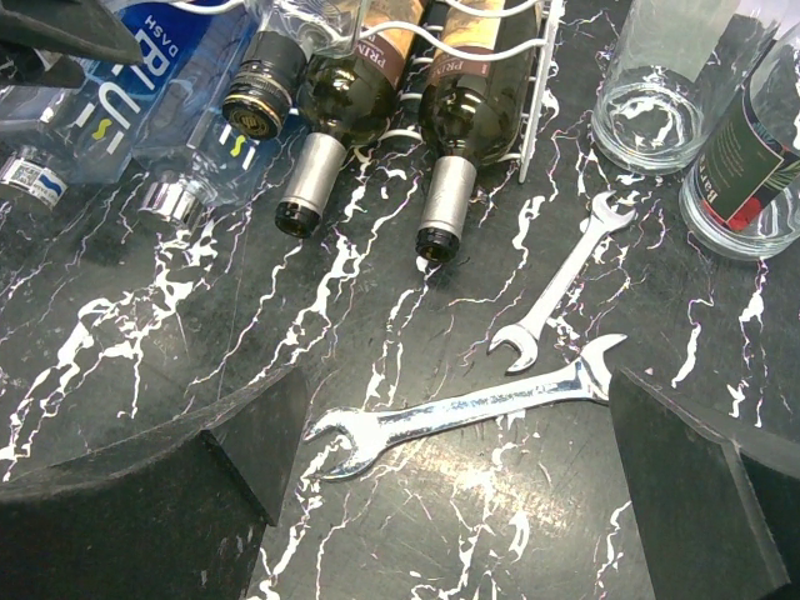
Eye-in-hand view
How far would I have to move to get from the ribbed black cap @ (263, 90) to the wine bottle @ (348, 96) in a straight line, in centimetres?

11.8

How far away from the viewer does the ribbed black cap @ (263, 90) sit, in centimetres?

25.9

Report the longest visible dimension of the ribbed black cap @ (263, 90). In centimetres, please.

5.3

